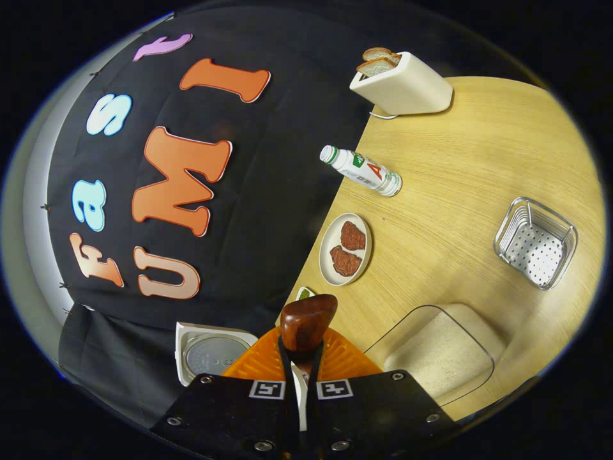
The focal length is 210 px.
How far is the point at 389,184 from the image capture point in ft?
1.343

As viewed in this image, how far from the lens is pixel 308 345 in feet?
0.321

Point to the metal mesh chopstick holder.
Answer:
(534,243)

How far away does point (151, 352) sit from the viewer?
605 millimetres

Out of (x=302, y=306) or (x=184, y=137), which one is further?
(x=184, y=137)

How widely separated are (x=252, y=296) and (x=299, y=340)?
86.0 centimetres

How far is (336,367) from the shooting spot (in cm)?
8.1

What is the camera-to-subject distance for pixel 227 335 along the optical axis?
41.0 centimetres

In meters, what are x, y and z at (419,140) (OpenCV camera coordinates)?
(0.263, -0.234, 0.376)

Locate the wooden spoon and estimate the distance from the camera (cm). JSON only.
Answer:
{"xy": [307, 322], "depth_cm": 9.1}

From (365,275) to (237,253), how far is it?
0.502 m

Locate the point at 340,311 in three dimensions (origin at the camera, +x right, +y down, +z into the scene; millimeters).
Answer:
(94, 250, 508)

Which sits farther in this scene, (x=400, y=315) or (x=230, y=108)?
(x=230, y=108)

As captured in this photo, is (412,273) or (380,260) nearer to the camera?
(412,273)

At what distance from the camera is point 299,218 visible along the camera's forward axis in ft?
2.523

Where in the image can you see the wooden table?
(463, 147)

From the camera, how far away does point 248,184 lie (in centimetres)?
65.7

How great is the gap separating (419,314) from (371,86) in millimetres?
538

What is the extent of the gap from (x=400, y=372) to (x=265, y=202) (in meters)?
0.691

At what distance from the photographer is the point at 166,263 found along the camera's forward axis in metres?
0.672

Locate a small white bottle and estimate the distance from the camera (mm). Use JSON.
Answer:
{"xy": [360, 169], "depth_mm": 377}
